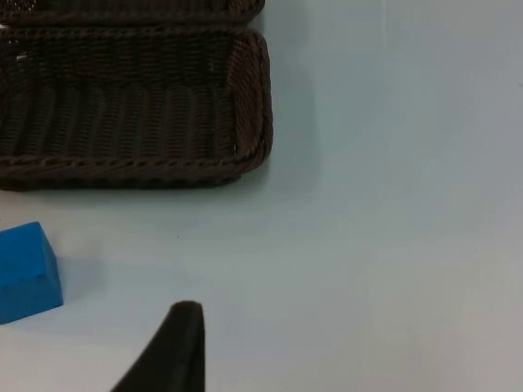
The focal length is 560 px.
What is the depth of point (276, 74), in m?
0.614
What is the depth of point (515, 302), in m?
0.427
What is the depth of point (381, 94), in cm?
58.5
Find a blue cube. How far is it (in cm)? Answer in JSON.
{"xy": [17, 274], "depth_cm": 40.4}
